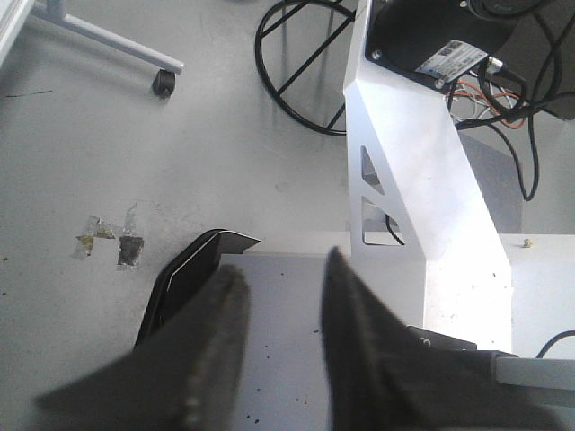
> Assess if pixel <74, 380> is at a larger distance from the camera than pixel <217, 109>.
Nope.
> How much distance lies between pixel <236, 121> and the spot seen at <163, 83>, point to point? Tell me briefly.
About 214mm apart.
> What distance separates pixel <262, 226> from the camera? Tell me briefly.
1148mm or so.
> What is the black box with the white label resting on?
a white metal frame
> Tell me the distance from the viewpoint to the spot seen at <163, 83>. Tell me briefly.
Roughly 1104mm from the viewpoint.
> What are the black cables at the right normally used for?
carrying power or signals
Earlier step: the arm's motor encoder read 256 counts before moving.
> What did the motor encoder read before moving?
256 counts
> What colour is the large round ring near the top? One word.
black
